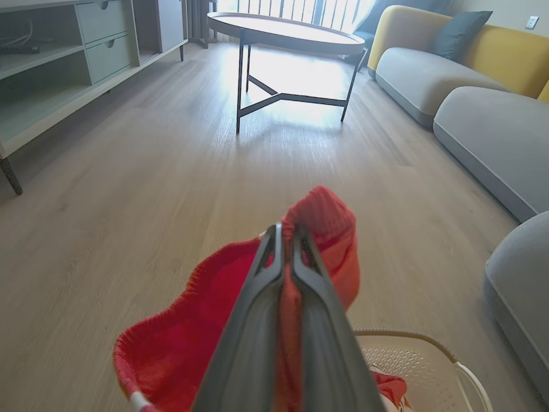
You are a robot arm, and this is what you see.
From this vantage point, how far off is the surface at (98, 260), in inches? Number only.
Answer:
29.9
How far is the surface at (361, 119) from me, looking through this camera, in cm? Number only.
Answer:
175.3
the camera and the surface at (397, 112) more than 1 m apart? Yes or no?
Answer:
yes
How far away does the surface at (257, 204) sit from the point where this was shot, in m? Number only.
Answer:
0.992
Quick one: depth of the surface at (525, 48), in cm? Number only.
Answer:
155.9
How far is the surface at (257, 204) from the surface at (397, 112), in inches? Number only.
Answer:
59.3
